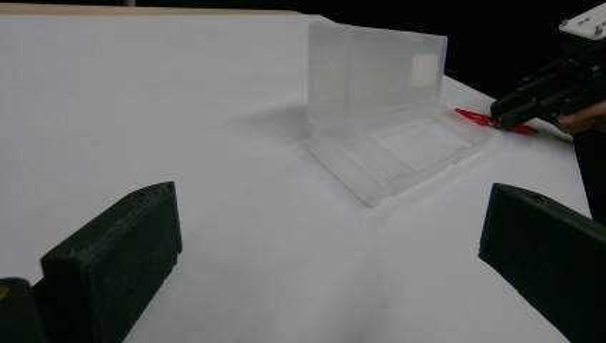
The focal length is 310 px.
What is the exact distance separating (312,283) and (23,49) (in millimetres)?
319

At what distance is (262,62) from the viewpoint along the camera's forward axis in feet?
1.245

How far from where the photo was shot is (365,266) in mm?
177

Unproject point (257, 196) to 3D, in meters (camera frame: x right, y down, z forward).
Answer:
(-0.029, 0.016, 0.198)

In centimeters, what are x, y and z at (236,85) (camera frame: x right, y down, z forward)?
(-6.7, -8.7, 31.2)

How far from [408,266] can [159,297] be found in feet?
0.443

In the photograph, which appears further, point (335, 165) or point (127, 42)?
point (127, 42)

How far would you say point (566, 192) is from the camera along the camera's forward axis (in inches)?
12.55

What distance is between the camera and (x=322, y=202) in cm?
21.0

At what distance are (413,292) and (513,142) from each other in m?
0.317

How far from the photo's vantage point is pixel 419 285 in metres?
0.176

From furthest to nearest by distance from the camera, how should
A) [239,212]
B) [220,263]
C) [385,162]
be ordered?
[385,162] > [239,212] > [220,263]

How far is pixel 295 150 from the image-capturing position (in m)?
0.249

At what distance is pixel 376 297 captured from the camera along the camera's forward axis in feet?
0.532

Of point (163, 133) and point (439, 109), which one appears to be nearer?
point (163, 133)

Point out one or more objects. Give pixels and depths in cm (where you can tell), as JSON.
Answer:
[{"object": "case", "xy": [389, 146], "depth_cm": 29.6}, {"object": "pen", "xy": [480, 119]}]

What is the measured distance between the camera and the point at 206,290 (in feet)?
0.467

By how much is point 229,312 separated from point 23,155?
0.503 feet
